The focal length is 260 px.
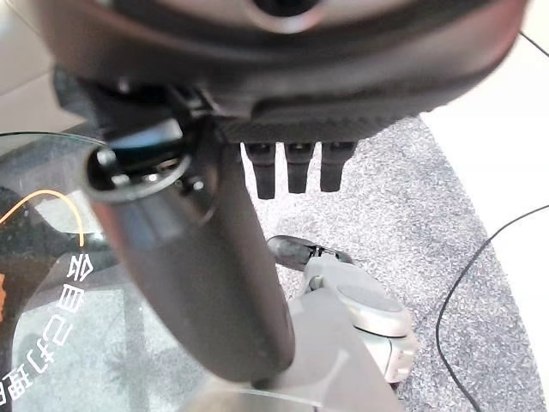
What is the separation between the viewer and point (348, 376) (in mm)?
115

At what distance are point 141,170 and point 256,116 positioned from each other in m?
0.029

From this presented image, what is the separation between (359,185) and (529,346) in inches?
16.18

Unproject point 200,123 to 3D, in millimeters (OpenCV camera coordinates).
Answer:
(-17, -21, 60)

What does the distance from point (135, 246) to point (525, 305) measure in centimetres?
64.8

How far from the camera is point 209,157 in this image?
0.207 feet

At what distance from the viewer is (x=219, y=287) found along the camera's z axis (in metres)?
0.074

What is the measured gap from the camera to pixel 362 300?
0.888ft

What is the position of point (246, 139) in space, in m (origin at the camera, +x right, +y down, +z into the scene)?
(-0.007, -0.020, 0.073)

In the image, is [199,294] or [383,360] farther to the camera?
[383,360]

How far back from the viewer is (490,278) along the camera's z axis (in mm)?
481

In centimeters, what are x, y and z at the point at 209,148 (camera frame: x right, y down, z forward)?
(-1.5, -1.6, 6.3)

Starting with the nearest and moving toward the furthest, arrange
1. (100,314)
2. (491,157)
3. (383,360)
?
(383,360)
(100,314)
(491,157)

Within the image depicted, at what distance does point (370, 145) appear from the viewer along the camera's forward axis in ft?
1.947

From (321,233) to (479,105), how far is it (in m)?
0.453

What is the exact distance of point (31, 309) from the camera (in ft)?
0.894

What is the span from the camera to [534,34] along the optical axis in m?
0.595

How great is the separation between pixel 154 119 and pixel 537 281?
0.668m

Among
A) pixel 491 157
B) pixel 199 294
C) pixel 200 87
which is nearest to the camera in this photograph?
pixel 200 87

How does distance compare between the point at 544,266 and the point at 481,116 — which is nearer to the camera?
the point at 544,266

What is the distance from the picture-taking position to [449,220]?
1.715 ft

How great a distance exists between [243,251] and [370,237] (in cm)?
51.6

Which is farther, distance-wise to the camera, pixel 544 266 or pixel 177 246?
pixel 544 266
